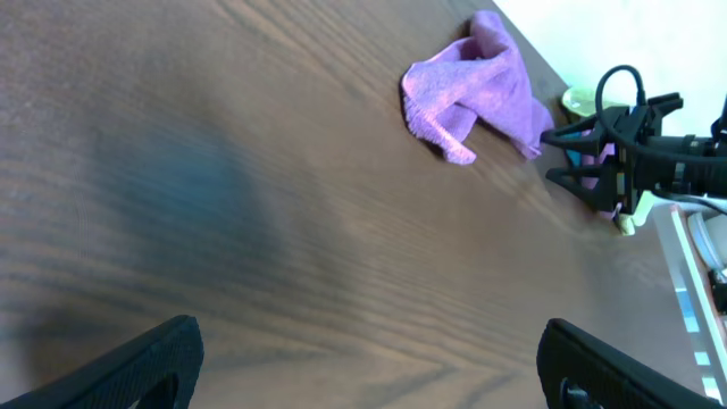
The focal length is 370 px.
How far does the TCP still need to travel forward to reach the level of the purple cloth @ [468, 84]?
About 10.5 in.
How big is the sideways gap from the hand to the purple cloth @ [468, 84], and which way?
My estimate is 3.5 in right.
